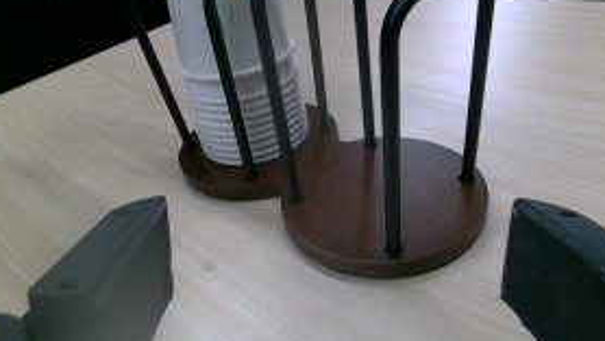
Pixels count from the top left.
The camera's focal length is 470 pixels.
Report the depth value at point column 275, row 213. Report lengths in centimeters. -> 26.7
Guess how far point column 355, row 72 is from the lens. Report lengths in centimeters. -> 40.9
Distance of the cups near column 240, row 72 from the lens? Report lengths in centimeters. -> 25.9
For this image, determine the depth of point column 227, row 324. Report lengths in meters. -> 0.207
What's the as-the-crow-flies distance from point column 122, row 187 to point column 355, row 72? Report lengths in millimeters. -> 213
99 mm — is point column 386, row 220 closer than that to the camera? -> no
